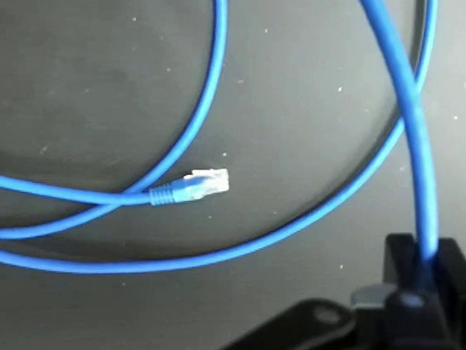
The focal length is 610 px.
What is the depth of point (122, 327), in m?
0.343
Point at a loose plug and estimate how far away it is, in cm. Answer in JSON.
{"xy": [192, 186], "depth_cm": 32.8}
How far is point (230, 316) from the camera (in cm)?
35.3
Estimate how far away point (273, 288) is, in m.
0.354
